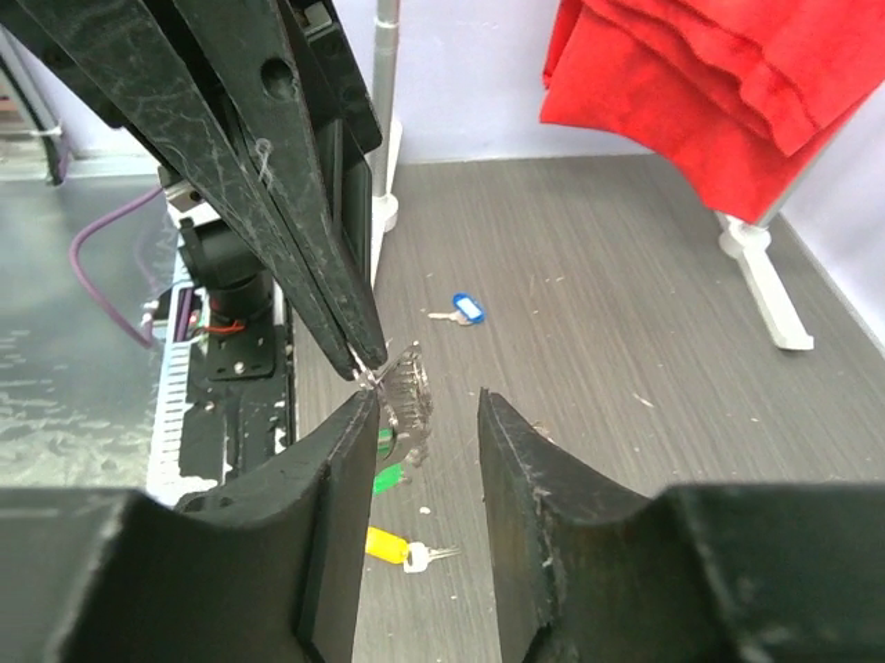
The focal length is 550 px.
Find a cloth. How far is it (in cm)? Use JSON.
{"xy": [674, 75], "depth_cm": 55.4}
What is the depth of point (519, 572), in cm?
7.7
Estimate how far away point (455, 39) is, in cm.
72.1
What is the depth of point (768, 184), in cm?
55.6
